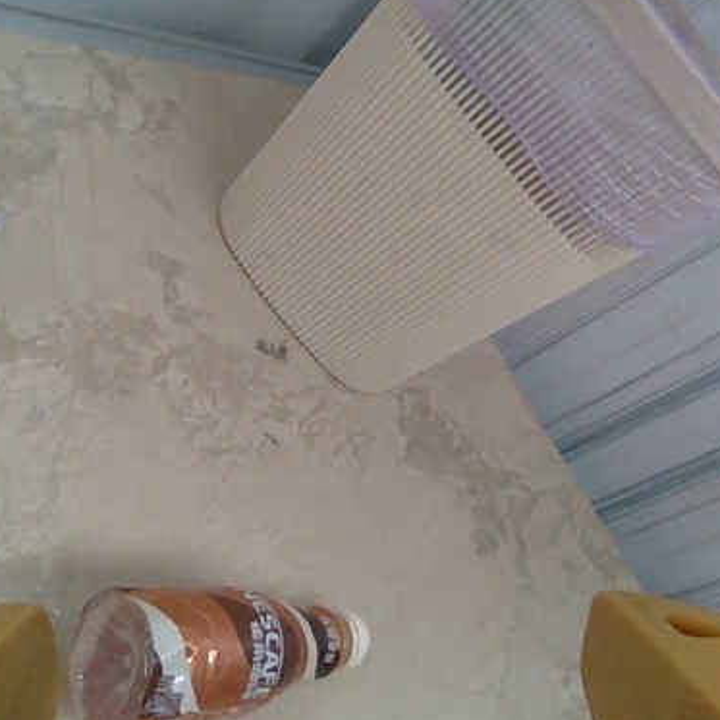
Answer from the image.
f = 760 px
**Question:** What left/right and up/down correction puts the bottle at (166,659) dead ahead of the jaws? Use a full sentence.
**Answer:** The sideways and vertical offset from the gripper's axis to the bottle at (166,659) is 56 mm to the left and 160 mm down.

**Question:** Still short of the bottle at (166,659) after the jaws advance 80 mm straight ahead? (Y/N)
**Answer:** Y

